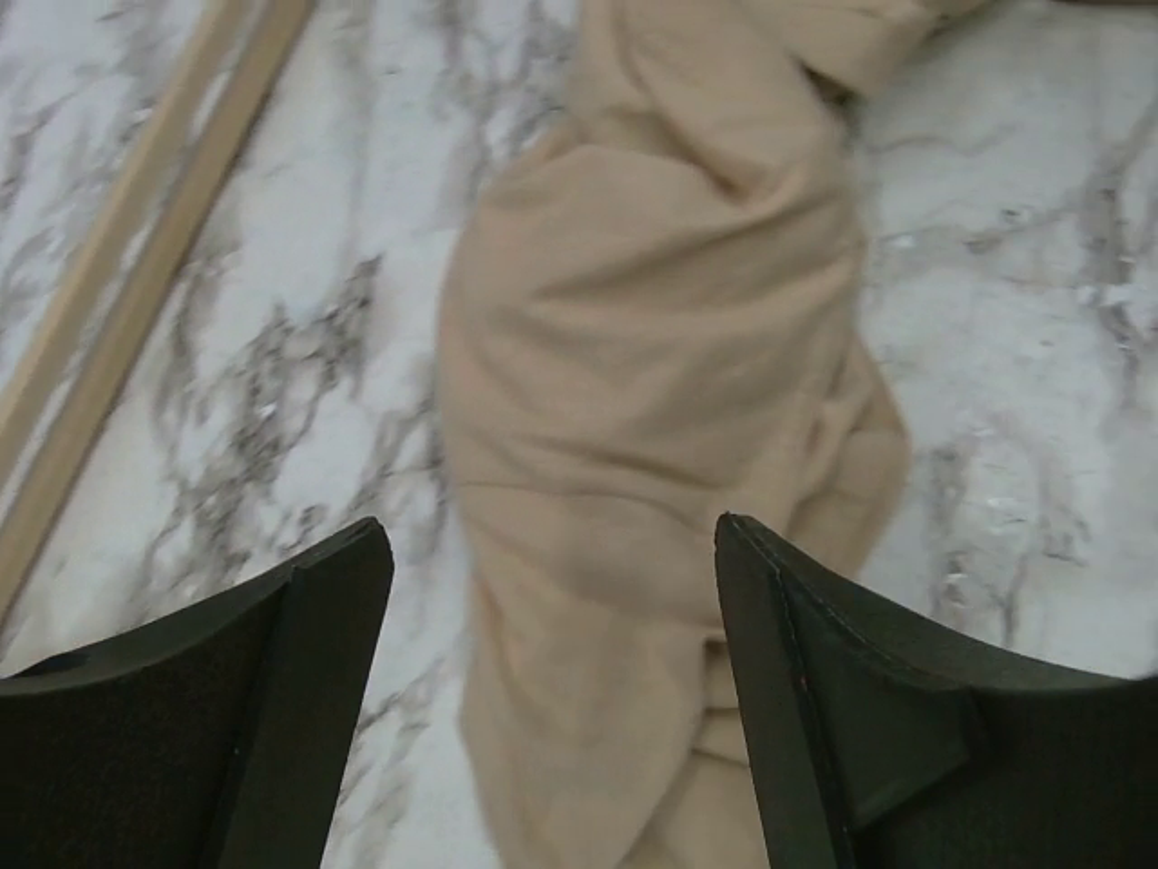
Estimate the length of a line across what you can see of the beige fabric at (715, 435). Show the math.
Actual size ≈ 17.1 cm
Edges: (444, 416), (908, 449)
Size in pixels = √((908 - 444)² + (449 - 416)²) = 465 px
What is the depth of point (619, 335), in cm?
23.3
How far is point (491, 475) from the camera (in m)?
0.249
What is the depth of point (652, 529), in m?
0.231
